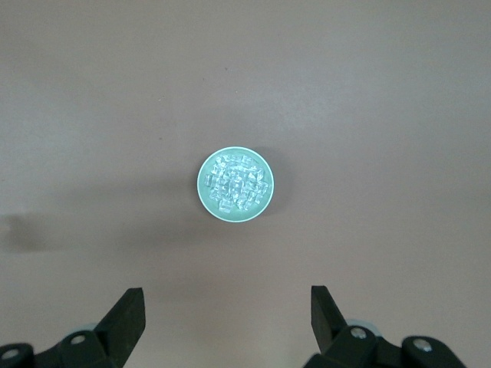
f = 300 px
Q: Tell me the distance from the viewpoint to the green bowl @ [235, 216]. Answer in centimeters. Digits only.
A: 55.1
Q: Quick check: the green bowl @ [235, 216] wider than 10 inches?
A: no
